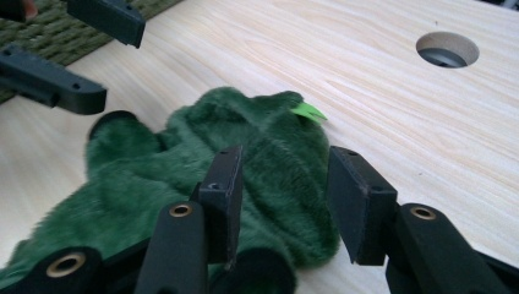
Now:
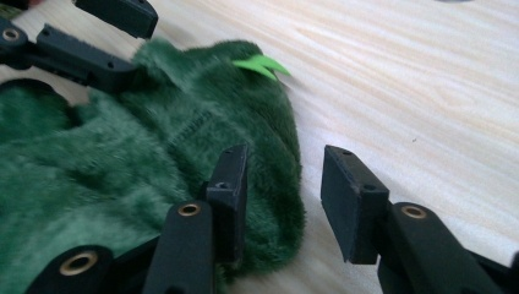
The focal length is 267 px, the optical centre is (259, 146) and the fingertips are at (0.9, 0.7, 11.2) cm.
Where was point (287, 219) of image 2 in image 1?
[328, 228]
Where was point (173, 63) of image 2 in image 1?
[243, 106]
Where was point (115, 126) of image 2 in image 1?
[195, 152]
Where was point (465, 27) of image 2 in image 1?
[457, 88]
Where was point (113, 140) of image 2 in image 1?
[195, 162]
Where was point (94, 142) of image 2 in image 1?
[182, 163]
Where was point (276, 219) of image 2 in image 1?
[317, 229]
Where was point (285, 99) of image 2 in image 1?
[325, 138]
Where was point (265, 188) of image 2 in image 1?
[308, 204]
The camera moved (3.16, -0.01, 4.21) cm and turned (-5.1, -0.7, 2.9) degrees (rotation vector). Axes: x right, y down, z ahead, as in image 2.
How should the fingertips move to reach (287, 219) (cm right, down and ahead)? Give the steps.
Match in image 1: (328, 228)
Lens distortion: small
Corrected for the turn = (328, 228) rotated by (5.1, 0.7, -2.9) degrees = (333, 199)
Parallax in x = 333 - 287 = 46 px
Pixels from centre = 333 - 259 = 74 px
Depth = (focal length * move right - pixels from centre * move ahead) / parallax = (267 * 3.16 - 74 * 4.21) / 46 = (843.72 - 311.54) / 46 = 532.18 / 46 = 11.6 cm
Right of the camera = (x - centre x) * depth / focal length = (287 - 259) * 11.6 / 267 = 1.2 cm
Down from the camera = (y - centre y) * depth / focal length = (219 - 146) * 11.6 / 267 = 3.2 cm
Offset = (right, down, depth) - fingertips = (1.2, 3.2, 11.6) - (0.9, 0.7, 11.2) = (0.3, 2.5, 0.4) cm
Would closing now pinch that exact spot? no
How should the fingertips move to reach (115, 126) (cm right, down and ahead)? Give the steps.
Match in image 1: (195, 152)
Lens distortion: small
Corrected for the turn = (195, 152) rotated by (5.1, 0.7, -2.9) degrees = (198, 131)
Parallax in x = 198 - 115 = 83 px
Pixels from centre = 198 - 259 = -61 px
Depth = (focal length * move right - pixels from centre * move ahead) / parallax = (267 * 3.16 - (-61) * 4.21) / 83 = (843.72 - (-256.81)) / 83 = 1100.53 / 83 = 13.3 cm
Right of the camera = (x - centre x) * depth / focal length = (115 - 259) * 13.3 / 267 = -7.2 cm
Down from the camera = (y - centre y) * depth / focal length = (126 - 146) * 13.3 / 267 = -1.0 cm
Offset = (right, down, depth) - fingertips = (-7.2, -1.0, 13.3) - (0.9, 0.7, 11.2) = (-8.1, -1.7, 2.1) cm
Would closing now pinch that exact spot? no
